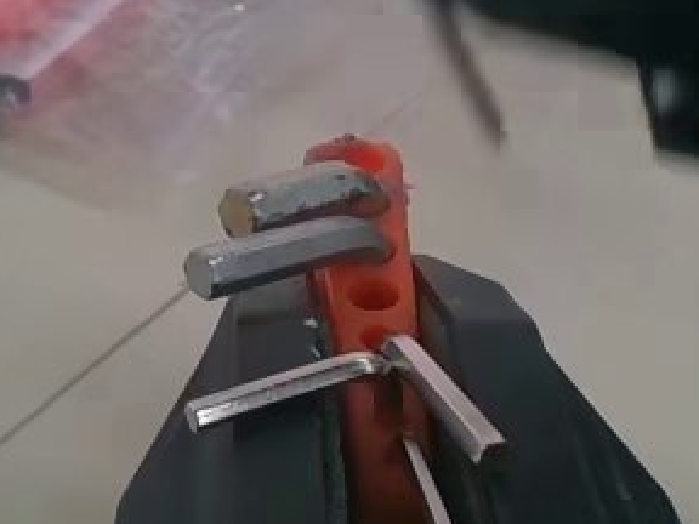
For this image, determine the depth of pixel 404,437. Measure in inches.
2.8 inches
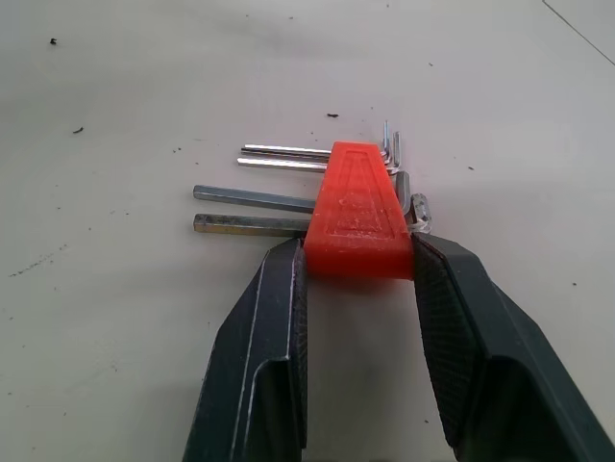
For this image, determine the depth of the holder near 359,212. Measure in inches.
3.9 inches
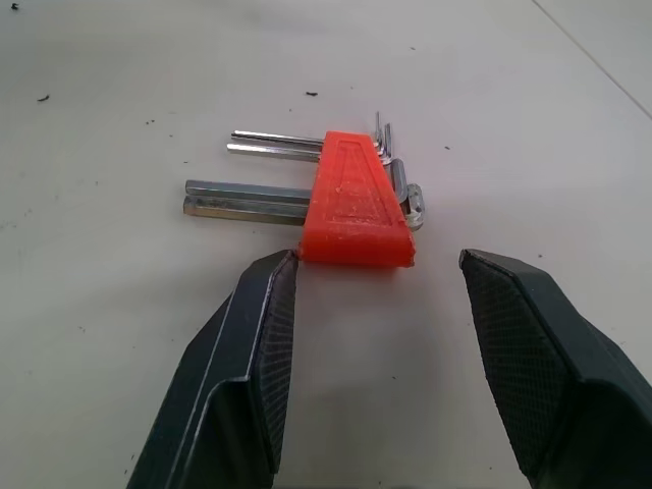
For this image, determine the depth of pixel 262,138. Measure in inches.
5.1 inches
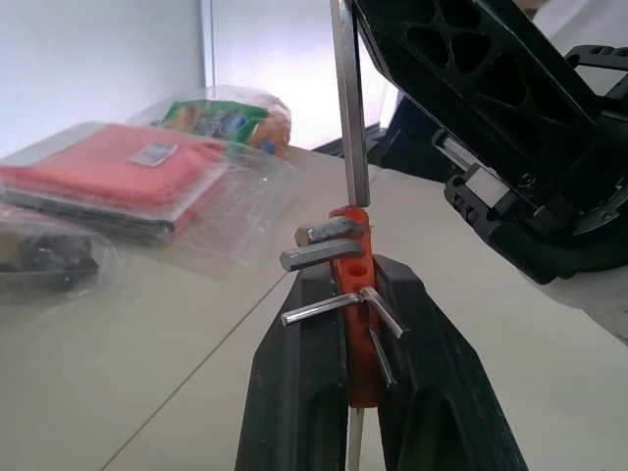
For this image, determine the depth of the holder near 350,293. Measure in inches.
2.8 inches
